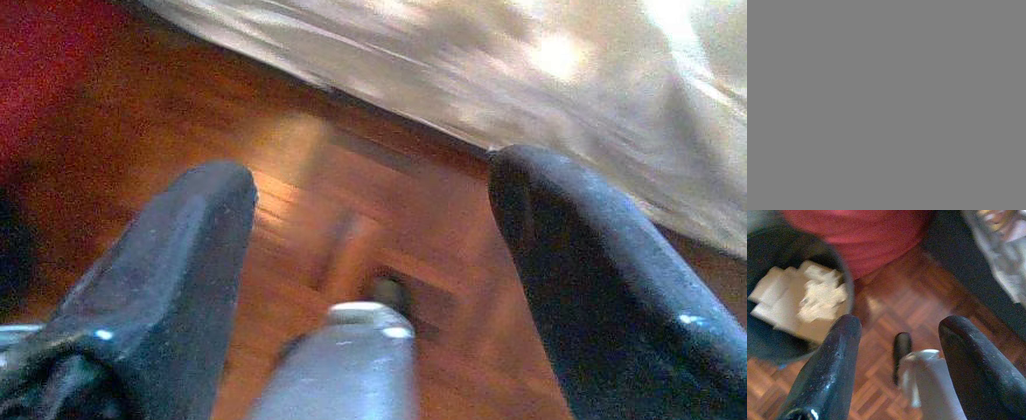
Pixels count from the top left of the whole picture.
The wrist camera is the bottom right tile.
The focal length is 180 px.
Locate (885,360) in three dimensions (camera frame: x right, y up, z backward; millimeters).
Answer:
(-1, -166, -647)

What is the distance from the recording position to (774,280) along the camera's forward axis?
48.2cm

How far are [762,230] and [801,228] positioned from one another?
10.0 cm

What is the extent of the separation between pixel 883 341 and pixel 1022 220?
0.50 m

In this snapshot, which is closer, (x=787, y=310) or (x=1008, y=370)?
(x=1008, y=370)

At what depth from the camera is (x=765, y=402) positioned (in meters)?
0.64

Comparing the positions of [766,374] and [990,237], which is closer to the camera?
[990,237]

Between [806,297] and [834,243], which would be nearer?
[834,243]

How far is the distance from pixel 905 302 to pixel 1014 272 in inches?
13.55

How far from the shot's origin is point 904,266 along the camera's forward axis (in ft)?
2.22

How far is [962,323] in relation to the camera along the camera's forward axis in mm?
85

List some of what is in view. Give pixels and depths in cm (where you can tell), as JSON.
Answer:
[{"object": "dark bin", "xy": [773, 341]}, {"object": "parquet floor", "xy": [921, 311], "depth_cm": 66.3}]

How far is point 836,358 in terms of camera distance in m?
0.06

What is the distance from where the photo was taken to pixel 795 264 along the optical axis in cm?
51.5

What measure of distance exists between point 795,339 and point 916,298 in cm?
43.0

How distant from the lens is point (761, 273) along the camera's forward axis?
1.561 ft

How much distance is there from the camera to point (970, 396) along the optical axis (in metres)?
0.07

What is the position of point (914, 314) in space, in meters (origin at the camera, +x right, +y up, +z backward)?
(0.108, 0.000, -0.662)
